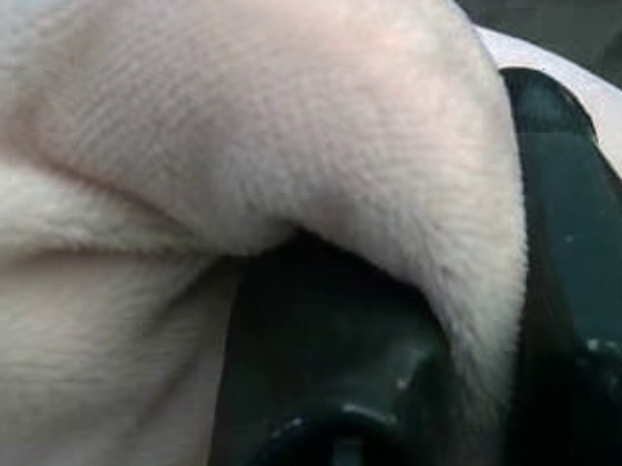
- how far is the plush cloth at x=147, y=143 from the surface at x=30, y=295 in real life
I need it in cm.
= 1.7
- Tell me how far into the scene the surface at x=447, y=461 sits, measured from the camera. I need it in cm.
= 6.3
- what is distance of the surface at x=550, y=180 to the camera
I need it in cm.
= 6.4
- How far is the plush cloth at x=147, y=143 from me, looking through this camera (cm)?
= 6.0
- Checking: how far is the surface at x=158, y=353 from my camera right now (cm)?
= 7.1
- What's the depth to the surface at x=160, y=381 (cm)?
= 7.2
